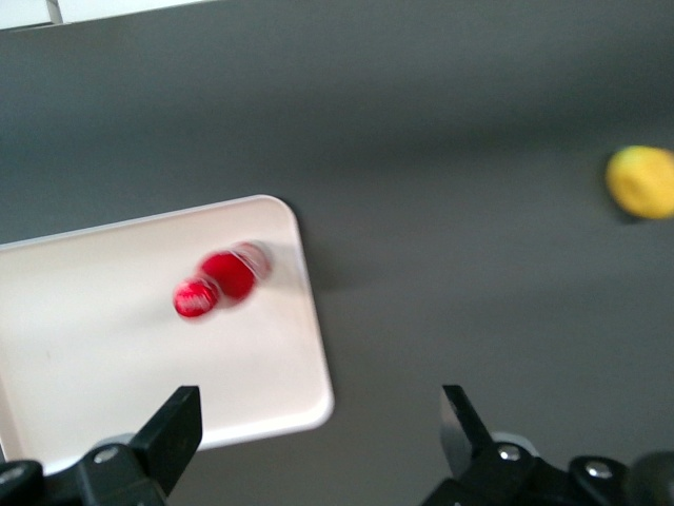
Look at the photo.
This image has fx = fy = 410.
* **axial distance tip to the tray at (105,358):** 28.2 cm.
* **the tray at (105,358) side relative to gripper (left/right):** Left.
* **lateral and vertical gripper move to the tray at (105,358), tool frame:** Left: 25.5 cm and down: 10.1 cm.
